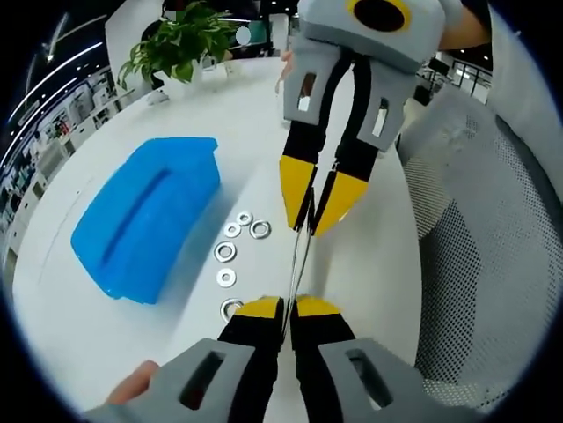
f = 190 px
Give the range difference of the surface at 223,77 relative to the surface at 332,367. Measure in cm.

59.5

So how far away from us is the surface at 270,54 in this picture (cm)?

132.7

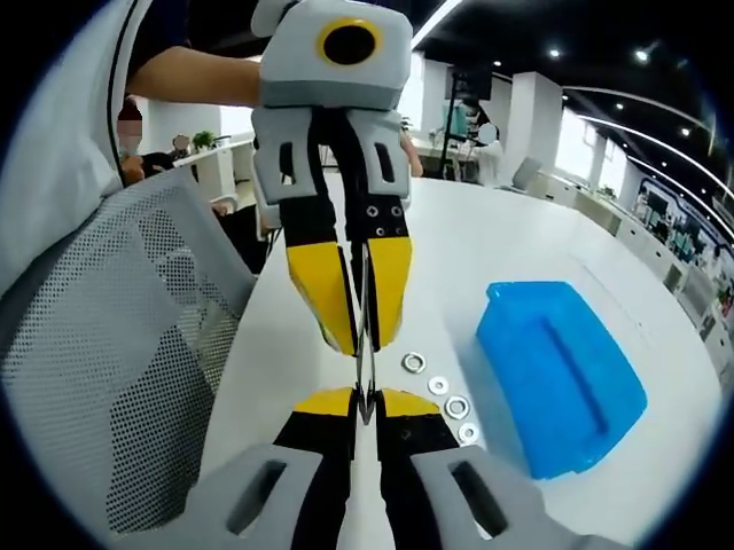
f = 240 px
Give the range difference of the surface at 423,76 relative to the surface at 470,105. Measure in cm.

149.4

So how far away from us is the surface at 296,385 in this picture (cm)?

16.1

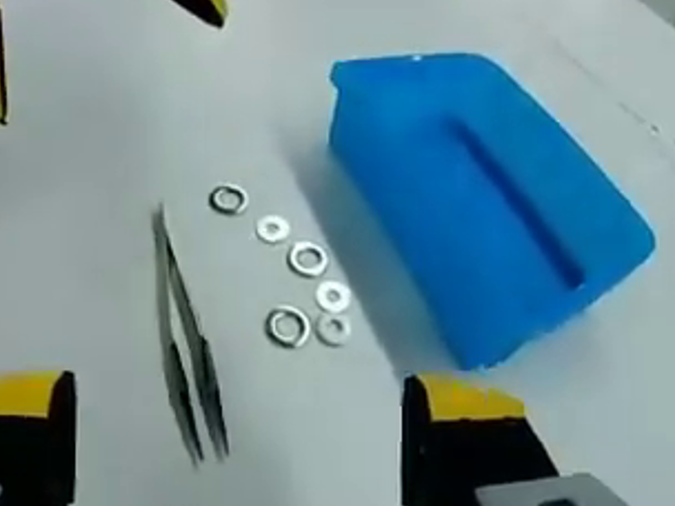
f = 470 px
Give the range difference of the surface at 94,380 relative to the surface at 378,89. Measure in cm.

-9.5

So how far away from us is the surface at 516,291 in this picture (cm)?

23.6

